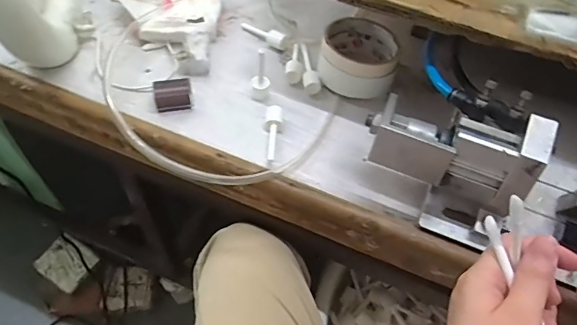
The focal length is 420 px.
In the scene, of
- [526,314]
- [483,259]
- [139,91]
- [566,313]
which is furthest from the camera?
[139,91]

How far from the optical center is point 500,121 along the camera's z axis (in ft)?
1.108

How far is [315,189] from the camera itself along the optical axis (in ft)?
1.309

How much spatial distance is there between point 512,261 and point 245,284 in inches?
8.93

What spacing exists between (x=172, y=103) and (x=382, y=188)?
229mm

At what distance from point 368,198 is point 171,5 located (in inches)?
12.38

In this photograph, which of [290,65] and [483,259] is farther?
[290,65]

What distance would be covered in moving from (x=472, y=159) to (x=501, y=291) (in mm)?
111

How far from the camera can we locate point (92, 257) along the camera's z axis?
0.990 metres

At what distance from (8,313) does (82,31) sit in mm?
858

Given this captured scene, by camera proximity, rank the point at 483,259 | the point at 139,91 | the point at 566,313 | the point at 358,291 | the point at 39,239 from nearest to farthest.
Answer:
the point at 483,259 → the point at 566,313 → the point at 139,91 → the point at 358,291 → the point at 39,239

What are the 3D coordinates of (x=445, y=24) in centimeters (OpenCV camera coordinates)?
(13.0, -11.4, 34.5)

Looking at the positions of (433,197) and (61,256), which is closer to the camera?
(433,197)

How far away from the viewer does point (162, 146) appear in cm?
40.9

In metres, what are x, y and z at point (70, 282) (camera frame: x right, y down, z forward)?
(-0.494, 0.271, 0.961)

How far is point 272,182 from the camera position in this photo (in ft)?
1.313

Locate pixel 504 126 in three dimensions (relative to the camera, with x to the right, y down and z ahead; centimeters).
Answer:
(17.2, -2.9, 33.6)

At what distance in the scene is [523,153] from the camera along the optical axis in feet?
1.053

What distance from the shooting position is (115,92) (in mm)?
446

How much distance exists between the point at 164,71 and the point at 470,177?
333 mm

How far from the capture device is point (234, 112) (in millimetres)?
449

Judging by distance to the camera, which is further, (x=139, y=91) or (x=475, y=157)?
(x=139, y=91)

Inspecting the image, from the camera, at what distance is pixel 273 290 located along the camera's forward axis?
0.400 m
